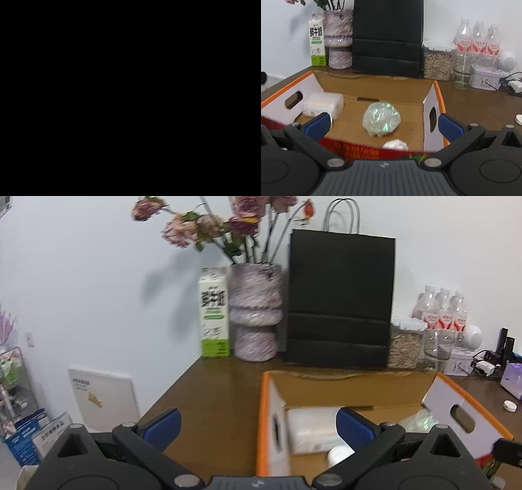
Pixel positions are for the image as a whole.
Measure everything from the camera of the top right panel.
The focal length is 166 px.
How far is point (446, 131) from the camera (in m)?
0.12
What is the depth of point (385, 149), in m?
0.18
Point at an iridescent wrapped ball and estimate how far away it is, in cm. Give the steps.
Location: (382, 119)
Opposite edges: (367, 132), (393, 106)
Apparent span = sqrt((393 - 367)**2 + (132 - 106)**2) = 37 px
Real span ~ 6.6 cm
Distance from the camera = focal length * real span / apparent span = 166 * 6.6 / 37 = 29.6 cm
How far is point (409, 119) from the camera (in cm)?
35.6
